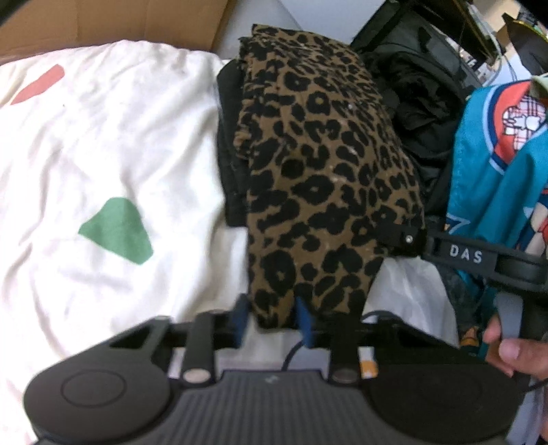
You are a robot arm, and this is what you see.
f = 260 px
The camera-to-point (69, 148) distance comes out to 16.3 cm.
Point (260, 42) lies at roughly 20.4 cm from the camera.
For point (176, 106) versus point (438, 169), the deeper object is point (438, 169).
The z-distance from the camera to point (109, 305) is 12.7 cm.
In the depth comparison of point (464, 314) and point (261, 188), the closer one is point (261, 188).
